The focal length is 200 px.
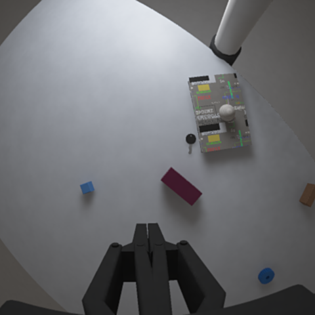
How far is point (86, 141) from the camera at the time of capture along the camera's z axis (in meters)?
0.507

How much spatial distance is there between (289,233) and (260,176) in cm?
21.7

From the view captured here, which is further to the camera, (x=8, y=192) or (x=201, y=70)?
(x=8, y=192)

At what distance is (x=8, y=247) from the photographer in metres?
0.525

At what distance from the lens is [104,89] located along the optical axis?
0.505 metres

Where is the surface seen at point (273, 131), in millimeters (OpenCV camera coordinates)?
(323, -73, 478)

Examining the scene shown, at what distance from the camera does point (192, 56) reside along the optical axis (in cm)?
49.1

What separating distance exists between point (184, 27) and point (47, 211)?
1.487 metres

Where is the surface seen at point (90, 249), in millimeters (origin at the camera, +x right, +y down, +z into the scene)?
(-191, 270, 505)

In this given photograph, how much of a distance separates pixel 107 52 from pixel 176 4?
1.263 meters

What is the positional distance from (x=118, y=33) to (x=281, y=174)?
2.054ft

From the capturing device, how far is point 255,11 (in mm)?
252

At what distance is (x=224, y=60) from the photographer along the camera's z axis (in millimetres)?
485

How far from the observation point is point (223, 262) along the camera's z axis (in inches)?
19.03

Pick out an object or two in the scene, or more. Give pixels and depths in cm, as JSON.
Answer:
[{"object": "book", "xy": [209, 117], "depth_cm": 46.2}, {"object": "gear", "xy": [265, 275], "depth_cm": 45.4}, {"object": "key", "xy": [190, 141], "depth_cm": 48.8}, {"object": "block", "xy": [181, 186], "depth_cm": 44.3}, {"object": "ball", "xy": [227, 112], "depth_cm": 42.1}, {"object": "box", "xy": [309, 194], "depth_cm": 43.6}]

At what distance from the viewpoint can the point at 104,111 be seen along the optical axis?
0.504m
